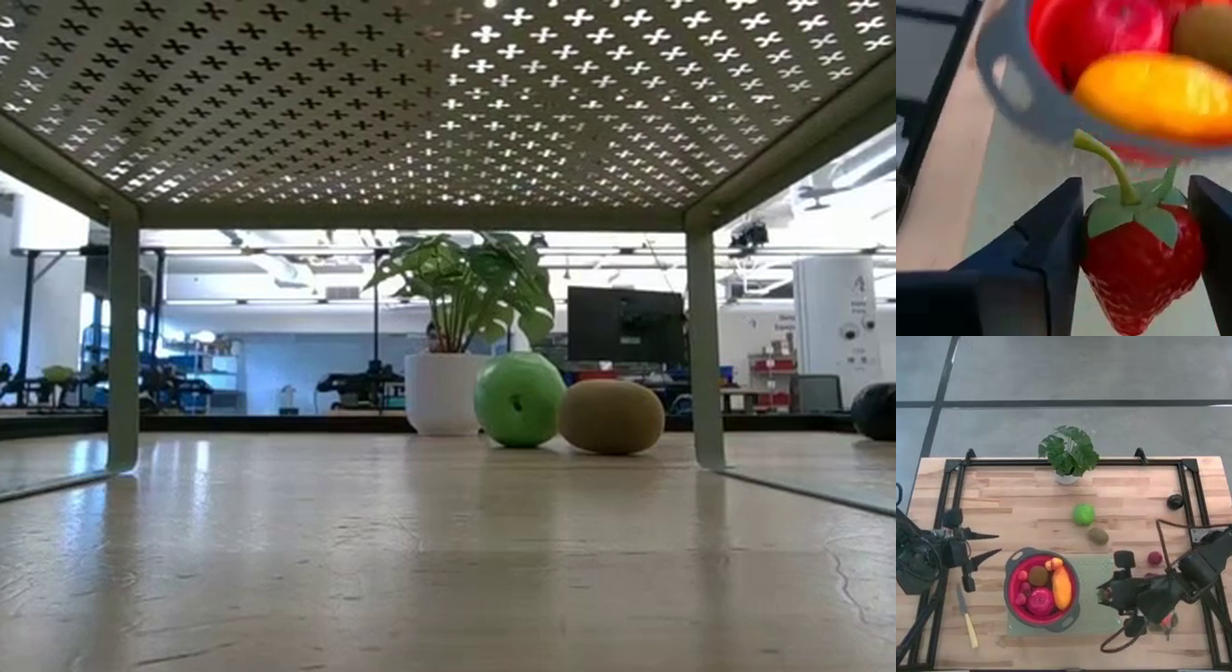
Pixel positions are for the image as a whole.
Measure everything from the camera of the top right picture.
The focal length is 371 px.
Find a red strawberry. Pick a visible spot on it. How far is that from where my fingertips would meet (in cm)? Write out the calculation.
Where the fingertips would meet: at (1144, 197), depth ≈ 10.9 cm
Red strawberry: at (1139, 256), depth ≈ 8.5 cm
Ahead = object depth − fingertip depth = 8.5 − 10.9 = -2.4 cm
Right of the fingertips ≈ -0.3 cm
Down from the fingertips ≈ 0.9 cm
Distance = √(ahead² + right² + down²) = √((-2.4)² + (-0.3)² + 0.9²) = 2.6 cm
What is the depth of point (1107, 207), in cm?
9.4
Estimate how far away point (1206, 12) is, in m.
0.245
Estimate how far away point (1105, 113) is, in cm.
18.8
